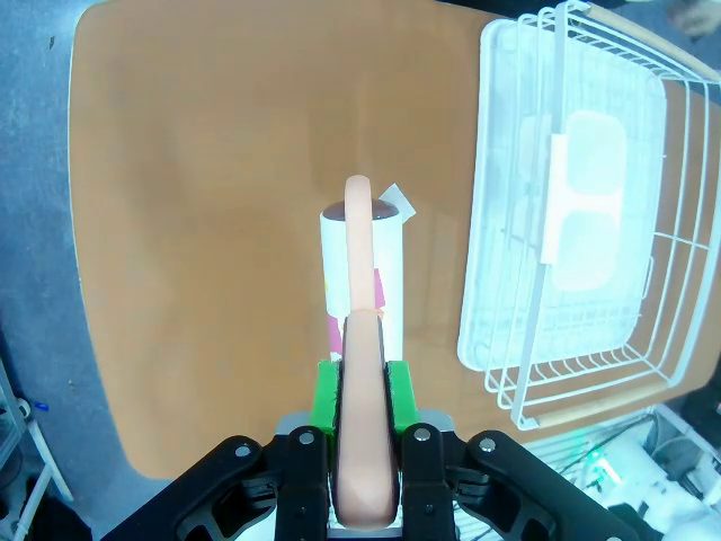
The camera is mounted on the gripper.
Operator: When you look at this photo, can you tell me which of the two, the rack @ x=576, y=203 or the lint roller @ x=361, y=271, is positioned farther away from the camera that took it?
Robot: the rack
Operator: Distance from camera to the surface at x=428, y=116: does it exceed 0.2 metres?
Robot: yes
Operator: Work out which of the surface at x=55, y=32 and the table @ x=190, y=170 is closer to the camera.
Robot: the table @ x=190, y=170
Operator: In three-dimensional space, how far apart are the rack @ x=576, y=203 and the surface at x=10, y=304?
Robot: 1.593 metres
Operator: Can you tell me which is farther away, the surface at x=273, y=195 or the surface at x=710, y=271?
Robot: the surface at x=710, y=271
